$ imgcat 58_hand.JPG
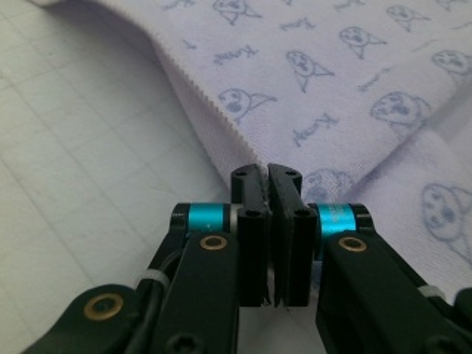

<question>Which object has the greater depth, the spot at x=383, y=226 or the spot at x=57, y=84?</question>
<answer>spot at x=57, y=84</answer>
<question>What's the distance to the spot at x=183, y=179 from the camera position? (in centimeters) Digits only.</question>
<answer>12.6</answer>
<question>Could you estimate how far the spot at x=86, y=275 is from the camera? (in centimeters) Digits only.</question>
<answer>10.1</answer>
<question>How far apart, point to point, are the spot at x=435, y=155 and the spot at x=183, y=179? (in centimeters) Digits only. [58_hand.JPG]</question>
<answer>10.9</answer>
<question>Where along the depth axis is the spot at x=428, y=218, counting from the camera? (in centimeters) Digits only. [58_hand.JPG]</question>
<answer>11.4</answer>
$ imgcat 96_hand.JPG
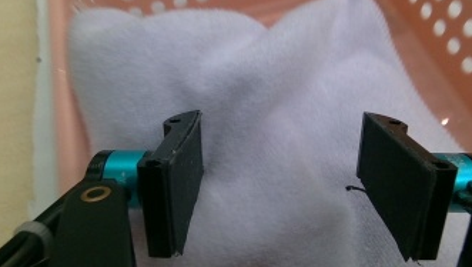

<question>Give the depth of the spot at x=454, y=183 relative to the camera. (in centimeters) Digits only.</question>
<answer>7.0</answer>
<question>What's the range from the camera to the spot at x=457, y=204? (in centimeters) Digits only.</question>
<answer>7.7</answer>
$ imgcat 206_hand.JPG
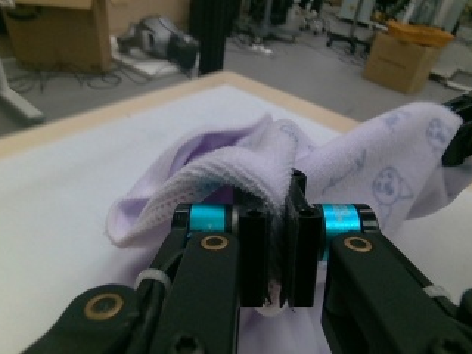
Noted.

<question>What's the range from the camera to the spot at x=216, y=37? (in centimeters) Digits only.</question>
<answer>127.0</answer>
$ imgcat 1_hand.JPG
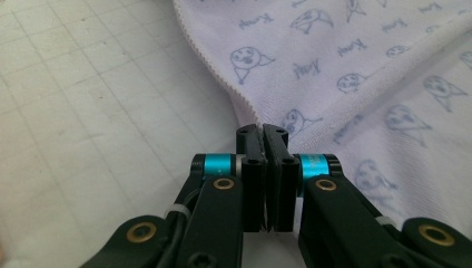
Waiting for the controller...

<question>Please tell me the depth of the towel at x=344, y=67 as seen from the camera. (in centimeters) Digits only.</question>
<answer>15.8</answer>
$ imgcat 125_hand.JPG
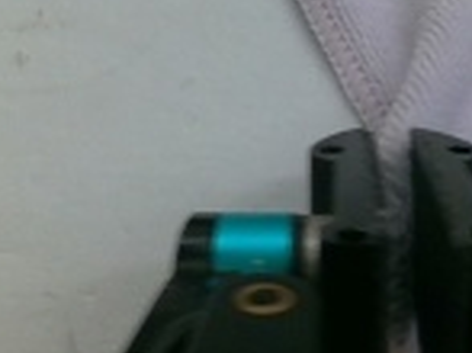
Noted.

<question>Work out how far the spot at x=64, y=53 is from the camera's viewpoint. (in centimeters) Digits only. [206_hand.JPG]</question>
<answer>192.7</answer>
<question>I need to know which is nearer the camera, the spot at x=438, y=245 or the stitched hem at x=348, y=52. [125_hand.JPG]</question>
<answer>spot at x=438, y=245</answer>
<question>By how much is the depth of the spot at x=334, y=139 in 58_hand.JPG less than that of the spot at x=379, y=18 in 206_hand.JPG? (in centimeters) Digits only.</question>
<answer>373.7</answer>
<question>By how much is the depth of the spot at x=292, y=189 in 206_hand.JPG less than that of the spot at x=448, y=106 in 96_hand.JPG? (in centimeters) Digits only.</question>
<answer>12.7</answer>
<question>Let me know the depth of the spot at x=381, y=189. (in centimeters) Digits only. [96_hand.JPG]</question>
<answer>9.3</answer>
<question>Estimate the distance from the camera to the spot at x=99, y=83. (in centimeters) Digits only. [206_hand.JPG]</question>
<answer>193.3</answer>
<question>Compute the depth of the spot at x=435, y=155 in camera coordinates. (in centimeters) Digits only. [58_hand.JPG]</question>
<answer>14.0</answer>
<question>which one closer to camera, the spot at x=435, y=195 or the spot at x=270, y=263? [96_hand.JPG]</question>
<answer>spot at x=435, y=195</answer>
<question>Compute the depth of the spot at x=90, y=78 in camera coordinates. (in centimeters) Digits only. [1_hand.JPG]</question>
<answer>12.9</answer>
